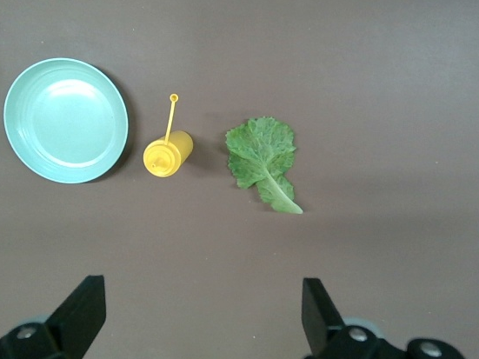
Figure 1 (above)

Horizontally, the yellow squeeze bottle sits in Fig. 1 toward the left.
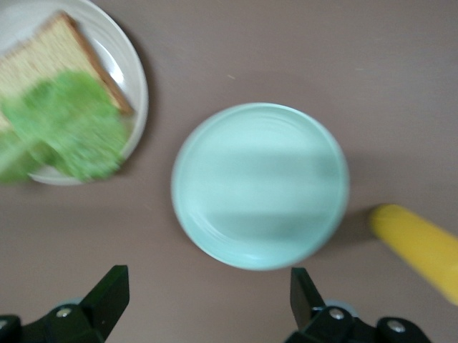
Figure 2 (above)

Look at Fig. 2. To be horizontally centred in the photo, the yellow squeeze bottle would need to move left.
